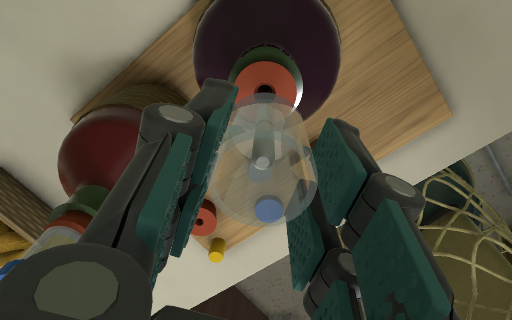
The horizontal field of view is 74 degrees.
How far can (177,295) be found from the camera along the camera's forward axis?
0.69m

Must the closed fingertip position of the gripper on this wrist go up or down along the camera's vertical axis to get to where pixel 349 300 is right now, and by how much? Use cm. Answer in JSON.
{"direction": "down", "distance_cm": 3.3}

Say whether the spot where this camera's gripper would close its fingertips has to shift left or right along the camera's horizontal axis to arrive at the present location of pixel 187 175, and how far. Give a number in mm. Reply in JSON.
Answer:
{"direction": "left", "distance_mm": 21}

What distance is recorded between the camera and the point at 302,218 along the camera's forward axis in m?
0.13

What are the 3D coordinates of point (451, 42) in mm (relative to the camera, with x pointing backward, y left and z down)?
(-458, -265, -159)

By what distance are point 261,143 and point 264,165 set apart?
1.1cm

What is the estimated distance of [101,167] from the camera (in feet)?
1.10

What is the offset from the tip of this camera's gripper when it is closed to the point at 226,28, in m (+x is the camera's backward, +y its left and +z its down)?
(-0.159, 0.028, -0.118)

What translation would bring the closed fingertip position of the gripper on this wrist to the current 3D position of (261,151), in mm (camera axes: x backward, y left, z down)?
(-10, 0, -9)

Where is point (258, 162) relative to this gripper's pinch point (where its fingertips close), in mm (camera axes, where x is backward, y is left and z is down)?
(-10, 2, -5)

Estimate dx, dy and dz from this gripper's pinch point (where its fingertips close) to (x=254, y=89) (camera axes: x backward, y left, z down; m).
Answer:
(-0.099, 0.004, -0.053)

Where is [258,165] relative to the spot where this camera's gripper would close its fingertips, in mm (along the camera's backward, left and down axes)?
(-11, 1, -4)

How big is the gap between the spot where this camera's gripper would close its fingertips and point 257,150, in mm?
15

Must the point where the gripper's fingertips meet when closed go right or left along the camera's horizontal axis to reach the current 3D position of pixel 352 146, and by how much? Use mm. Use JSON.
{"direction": "right", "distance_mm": 29}

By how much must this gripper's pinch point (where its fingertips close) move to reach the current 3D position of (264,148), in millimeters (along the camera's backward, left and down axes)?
(-11, -1, -11)

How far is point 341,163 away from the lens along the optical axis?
4.19 inches

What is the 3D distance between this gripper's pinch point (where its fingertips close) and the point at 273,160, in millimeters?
14

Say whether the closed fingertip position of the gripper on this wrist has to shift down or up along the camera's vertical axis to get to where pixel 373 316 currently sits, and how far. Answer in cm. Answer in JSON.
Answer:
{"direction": "down", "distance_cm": 2.8}
